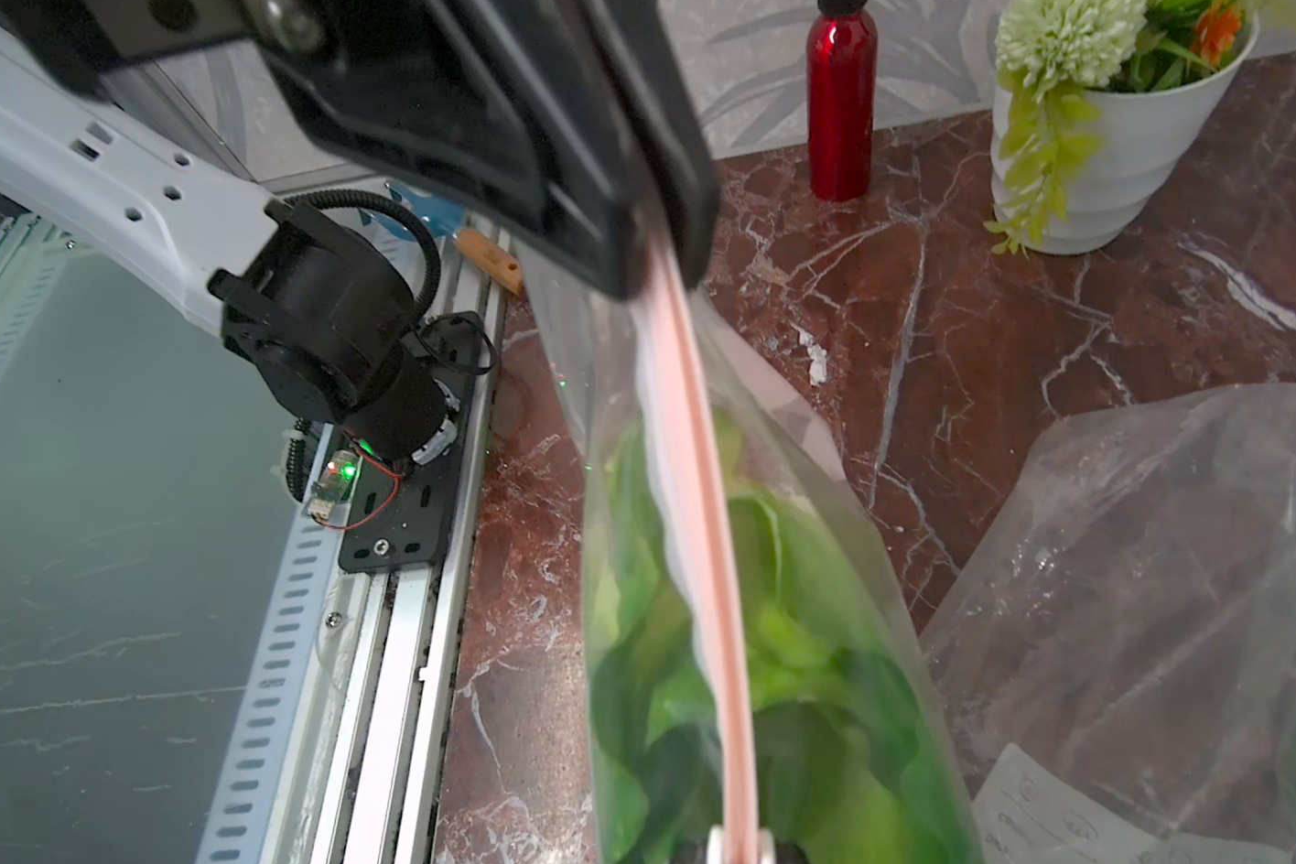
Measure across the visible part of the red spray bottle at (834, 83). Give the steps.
Physical span: about 4.6 cm
Opposite edges: (807, 83), (875, 83)
Apparent span = 875 - 807 = 68 px
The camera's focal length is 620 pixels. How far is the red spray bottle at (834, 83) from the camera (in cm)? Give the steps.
Distance = focal length * physical span / apparent span = 620 * 4.6 / 68 = 41.9 cm
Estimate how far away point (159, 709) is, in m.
0.382
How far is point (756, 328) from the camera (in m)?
0.443
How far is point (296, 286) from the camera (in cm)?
31.2
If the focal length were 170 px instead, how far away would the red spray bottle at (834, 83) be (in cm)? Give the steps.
Distance = focal length * physical span / apparent span = 170 * 4.6 / 68 = 11.5 cm
